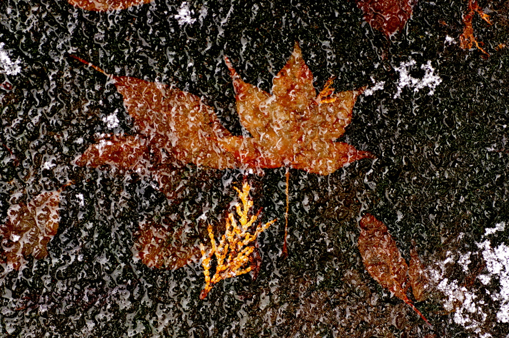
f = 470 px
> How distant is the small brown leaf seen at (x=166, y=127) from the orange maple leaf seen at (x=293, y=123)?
~52 millimeters
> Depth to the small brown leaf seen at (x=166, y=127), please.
Depth: 193 millimeters.
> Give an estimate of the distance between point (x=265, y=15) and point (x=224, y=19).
That's roughly 17 millimeters.
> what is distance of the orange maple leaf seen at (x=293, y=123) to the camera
Depth: 195 millimeters.
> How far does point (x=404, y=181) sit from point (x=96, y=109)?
Best guess: 131 millimeters.
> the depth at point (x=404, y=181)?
202 millimeters.
